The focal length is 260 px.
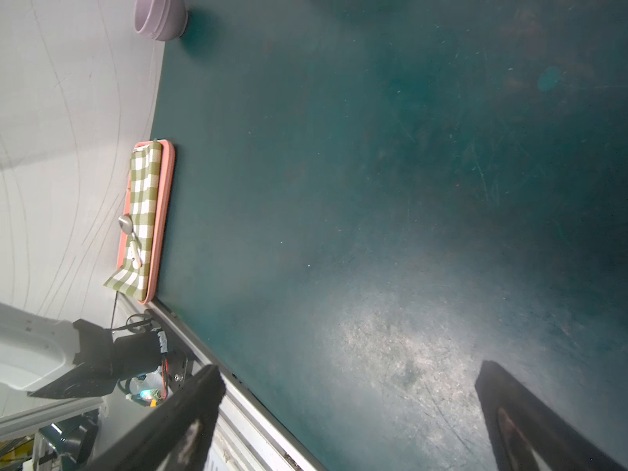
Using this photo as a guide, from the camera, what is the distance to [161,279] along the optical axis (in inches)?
21.53

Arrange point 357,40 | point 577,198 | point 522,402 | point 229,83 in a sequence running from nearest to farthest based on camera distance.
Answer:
point 522,402 → point 577,198 → point 357,40 → point 229,83

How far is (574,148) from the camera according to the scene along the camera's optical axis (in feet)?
0.48

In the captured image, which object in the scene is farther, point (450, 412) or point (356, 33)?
point (356, 33)

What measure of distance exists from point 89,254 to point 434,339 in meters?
0.80

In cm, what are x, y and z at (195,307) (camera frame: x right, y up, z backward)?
(-18.6, -10.7, -44.9)

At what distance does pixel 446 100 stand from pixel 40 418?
927mm

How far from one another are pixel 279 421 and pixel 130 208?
591 mm

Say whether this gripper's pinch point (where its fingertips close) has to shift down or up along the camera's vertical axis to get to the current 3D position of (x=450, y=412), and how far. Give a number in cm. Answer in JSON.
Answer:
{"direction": "down", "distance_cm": 7.0}

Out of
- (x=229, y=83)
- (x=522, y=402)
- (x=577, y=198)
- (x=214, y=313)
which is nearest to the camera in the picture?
(x=522, y=402)

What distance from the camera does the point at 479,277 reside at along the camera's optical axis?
6.96 inches

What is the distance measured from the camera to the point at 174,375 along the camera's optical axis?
445mm

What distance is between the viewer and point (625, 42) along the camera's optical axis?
5.25 inches

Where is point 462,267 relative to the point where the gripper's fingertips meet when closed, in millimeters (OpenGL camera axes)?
(99, 27, -90)

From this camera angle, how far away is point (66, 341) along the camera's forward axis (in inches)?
14.96

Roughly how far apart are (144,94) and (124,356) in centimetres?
54.2

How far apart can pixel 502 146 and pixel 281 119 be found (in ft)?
0.84

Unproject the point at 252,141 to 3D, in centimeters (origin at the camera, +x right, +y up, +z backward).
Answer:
(-8.3, 12.3, -38.2)

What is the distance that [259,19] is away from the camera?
1.305 feet

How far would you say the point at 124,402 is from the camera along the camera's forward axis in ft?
2.01

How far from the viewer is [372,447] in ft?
0.73

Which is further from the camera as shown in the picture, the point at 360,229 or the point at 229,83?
the point at 229,83

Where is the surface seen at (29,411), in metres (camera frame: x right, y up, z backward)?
(-0.578, -0.337, -0.619)

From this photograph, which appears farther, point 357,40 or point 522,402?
point 357,40

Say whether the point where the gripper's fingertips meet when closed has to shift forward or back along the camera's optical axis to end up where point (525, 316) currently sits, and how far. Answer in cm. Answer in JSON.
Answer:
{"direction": "forward", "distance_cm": 6.2}

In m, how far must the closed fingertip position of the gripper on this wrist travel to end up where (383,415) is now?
0.16

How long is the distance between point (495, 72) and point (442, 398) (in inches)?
8.98
